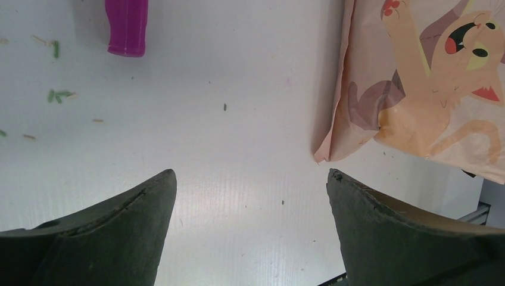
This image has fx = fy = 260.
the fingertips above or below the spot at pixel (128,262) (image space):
Above.
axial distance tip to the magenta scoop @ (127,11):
3 inches.
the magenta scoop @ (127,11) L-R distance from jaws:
3 inches to the left.
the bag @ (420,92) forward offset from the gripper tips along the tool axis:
4 inches.
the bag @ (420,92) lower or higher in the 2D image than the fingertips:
Higher.
